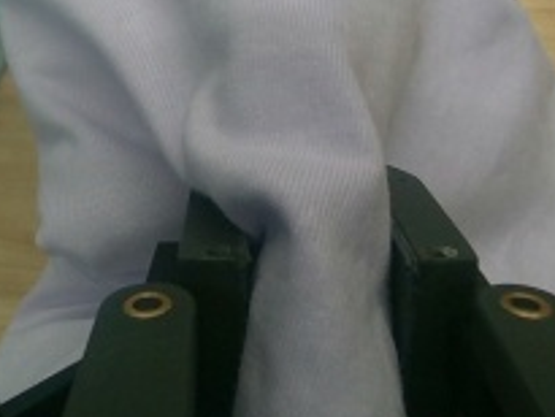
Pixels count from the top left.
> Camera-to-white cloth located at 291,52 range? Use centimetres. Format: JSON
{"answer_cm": 8.7}
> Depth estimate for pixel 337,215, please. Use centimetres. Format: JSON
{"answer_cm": 7.9}
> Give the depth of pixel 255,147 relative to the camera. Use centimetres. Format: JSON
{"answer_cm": 8.4}
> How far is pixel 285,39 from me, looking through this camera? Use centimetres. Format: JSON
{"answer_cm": 8.7}
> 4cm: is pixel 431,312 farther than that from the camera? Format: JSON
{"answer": true}
